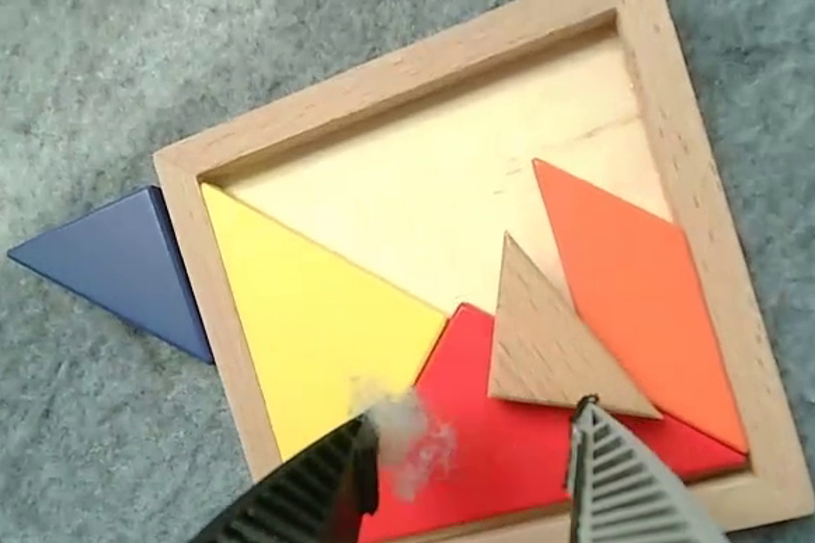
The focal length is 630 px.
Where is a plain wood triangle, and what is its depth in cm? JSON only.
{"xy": [549, 345], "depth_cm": 13.7}
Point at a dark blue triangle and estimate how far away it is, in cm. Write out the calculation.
Location: (119, 260)
Endpoints: (108, 311), (165, 208)
Apparent size = sqrt((165 - 108)**2 + (311 - 208)**2) = 118 px
Actual size ~ 3.0 cm
Depth = focal length * actual size / apparent size = 630 * 3.0 / 118 = 16.0 cm
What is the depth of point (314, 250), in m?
0.147
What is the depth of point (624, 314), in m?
0.136
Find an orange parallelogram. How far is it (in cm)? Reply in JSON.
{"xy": [640, 293], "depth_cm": 13.5}
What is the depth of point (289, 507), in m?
0.100
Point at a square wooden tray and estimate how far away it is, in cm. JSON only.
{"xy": [386, 91], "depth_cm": 14.3}
